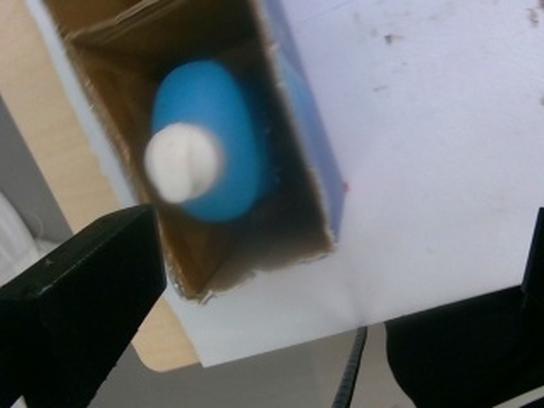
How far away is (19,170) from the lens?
1.14 metres

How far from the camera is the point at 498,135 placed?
309 millimetres

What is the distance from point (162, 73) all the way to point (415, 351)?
460 millimetres

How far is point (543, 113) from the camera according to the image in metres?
0.30

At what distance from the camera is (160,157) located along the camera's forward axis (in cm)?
15.5

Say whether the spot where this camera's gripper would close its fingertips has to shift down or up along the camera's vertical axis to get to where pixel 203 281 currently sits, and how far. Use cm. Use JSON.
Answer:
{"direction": "down", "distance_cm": 4.0}

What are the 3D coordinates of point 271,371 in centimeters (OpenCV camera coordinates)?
(-0.1, 52.9, 116.7)

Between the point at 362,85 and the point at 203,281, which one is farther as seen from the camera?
the point at 362,85

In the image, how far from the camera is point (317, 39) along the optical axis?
0.32 m

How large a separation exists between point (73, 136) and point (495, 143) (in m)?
0.41

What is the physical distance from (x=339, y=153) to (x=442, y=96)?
0.10 metres

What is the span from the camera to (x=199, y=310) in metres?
0.41

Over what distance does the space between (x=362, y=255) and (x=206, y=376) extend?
1.04 m

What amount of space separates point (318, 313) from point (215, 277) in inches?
7.34

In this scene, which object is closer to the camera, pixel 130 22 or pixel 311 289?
pixel 130 22

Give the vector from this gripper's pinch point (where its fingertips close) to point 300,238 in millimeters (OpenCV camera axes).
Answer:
(-3, 13, 110)

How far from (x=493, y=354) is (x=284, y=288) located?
304 millimetres

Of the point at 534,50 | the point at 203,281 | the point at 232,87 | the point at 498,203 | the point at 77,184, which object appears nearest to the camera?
the point at 232,87

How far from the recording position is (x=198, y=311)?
41.1 centimetres

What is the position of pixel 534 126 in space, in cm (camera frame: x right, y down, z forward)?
(23.0, -6.8, 30.2)

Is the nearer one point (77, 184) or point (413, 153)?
point (413, 153)

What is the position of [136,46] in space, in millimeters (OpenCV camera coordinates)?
(-79, -93, 225)

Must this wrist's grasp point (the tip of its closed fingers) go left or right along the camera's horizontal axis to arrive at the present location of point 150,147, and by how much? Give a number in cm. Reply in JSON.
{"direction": "left", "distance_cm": 7.0}

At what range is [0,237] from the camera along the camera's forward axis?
1.15m

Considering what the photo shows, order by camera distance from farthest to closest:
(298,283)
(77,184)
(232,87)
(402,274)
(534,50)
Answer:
1. (77,184)
2. (298,283)
3. (402,274)
4. (534,50)
5. (232,87)

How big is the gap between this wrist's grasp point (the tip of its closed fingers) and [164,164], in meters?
0.08

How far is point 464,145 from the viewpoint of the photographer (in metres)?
0.32
